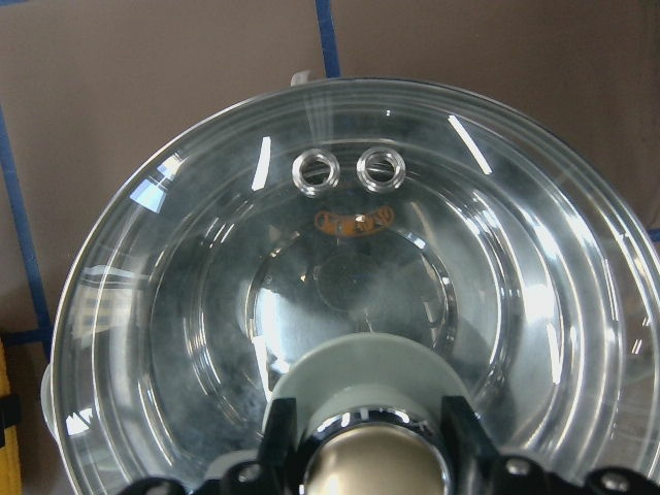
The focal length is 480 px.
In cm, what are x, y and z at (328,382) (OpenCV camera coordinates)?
(-0.2, 4.3, 15.0)

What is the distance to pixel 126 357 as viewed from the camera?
20.9 centimetres

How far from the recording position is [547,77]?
0.324 m

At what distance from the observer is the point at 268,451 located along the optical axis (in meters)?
0.122

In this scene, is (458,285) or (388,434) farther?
(458,285)

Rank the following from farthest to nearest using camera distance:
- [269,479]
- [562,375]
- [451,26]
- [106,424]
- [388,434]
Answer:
[451,26], [562,375], [106,424], [388,434], [269,479]

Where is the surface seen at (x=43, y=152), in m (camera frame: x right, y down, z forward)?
(-0.207, -0.065, 0.336)

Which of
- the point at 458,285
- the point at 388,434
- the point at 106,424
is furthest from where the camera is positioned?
the point at 458,285

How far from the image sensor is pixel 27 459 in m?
0.363

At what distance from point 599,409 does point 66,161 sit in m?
0.357

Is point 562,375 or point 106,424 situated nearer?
point 106,424

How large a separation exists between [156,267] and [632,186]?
31.5cm

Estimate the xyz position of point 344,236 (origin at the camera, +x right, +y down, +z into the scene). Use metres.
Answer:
(0.005, -0.004, 0.271)

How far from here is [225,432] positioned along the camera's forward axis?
247 mm

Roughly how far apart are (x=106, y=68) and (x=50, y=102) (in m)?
0.047

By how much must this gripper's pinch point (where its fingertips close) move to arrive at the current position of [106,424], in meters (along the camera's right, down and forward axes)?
(-0.106, 0.015, 0.038)

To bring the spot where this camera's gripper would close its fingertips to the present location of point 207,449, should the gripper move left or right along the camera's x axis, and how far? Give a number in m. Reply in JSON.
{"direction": "left", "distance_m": 0.074}

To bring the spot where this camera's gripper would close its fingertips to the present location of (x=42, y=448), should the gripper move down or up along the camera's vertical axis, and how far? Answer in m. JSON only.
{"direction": "down", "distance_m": 0.096}

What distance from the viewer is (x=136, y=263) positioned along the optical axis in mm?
204

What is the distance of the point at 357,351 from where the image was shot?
0.500ft

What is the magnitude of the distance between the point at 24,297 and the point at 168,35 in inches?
8.50

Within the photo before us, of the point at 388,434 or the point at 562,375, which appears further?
the point at 562,375

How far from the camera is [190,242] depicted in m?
0.225

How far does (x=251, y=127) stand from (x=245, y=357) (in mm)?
133

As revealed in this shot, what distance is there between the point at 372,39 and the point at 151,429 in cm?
27.0

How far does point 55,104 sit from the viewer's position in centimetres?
33.2

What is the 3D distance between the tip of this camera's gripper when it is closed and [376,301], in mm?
126
